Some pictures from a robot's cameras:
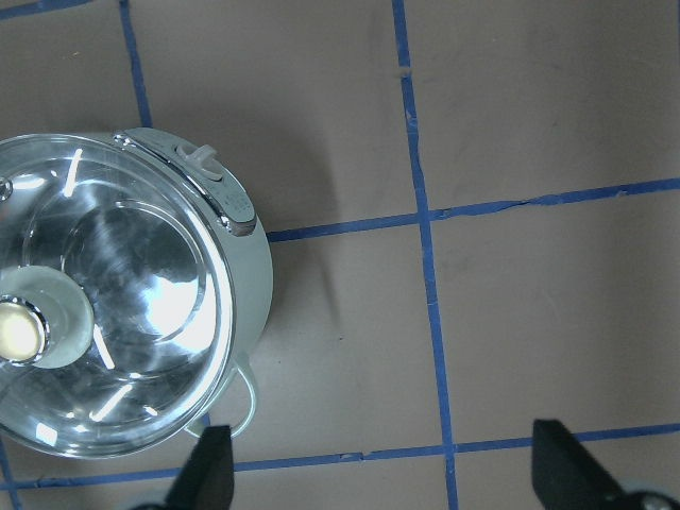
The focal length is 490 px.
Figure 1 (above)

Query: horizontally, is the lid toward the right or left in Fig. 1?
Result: left
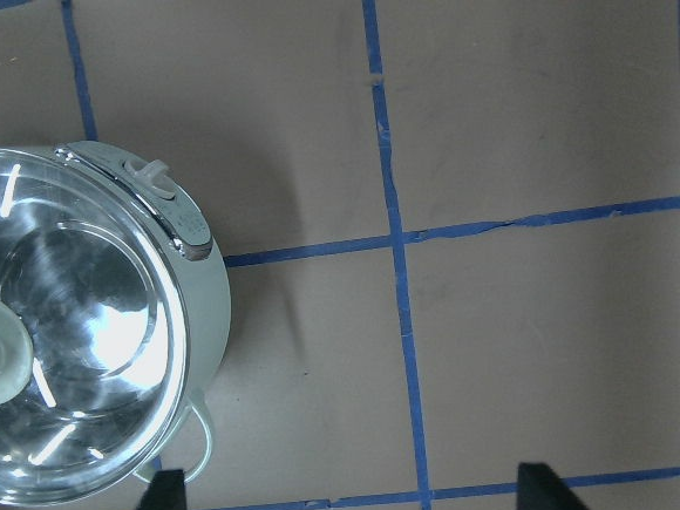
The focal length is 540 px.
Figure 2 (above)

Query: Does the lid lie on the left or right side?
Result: left
